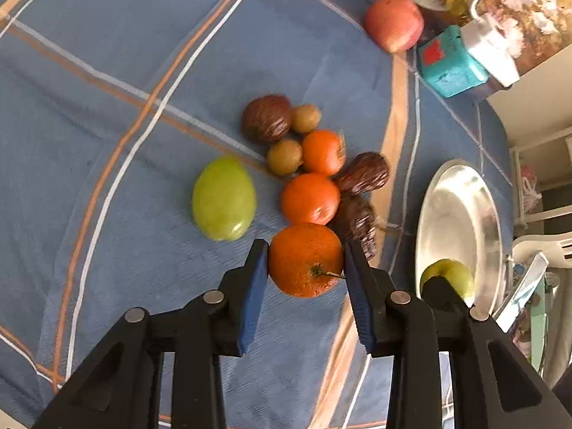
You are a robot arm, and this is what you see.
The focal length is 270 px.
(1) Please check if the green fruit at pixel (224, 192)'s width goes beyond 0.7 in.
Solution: Yes.
